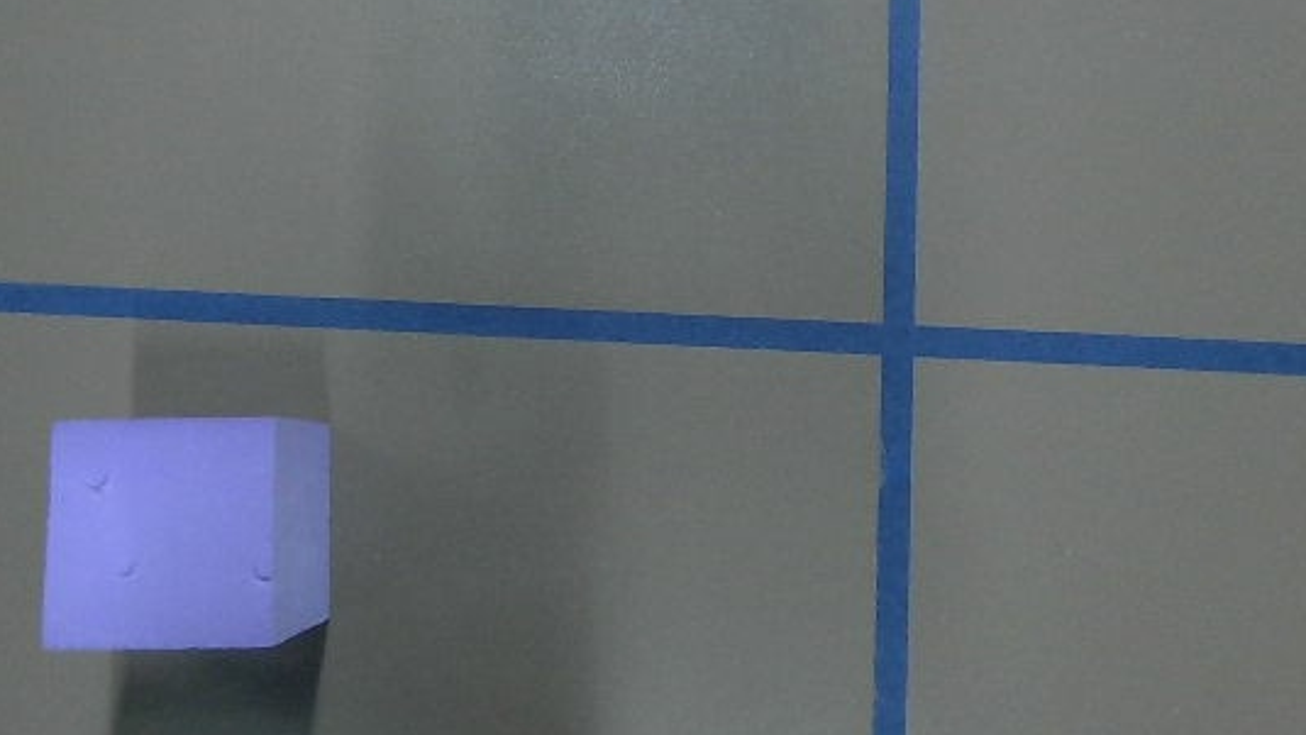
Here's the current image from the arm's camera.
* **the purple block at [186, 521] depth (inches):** 11.7
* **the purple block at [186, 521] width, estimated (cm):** 7.9
